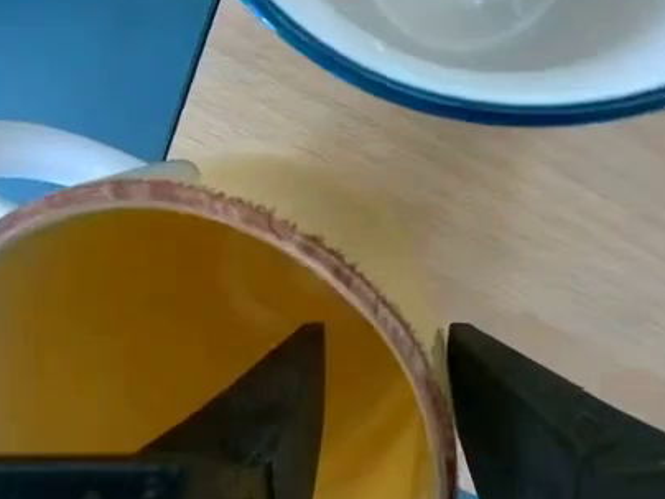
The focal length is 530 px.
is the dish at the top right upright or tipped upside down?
it's upright, with its open side facing up.
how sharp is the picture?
a bit soft and blurry
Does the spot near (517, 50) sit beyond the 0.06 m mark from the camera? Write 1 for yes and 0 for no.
1
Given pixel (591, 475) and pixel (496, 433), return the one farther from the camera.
pixel (496, 433)
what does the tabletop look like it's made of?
light wood or a wood-look surface
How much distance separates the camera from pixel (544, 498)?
roughly 0.066 m
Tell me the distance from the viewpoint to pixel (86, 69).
roughly 0.222 m
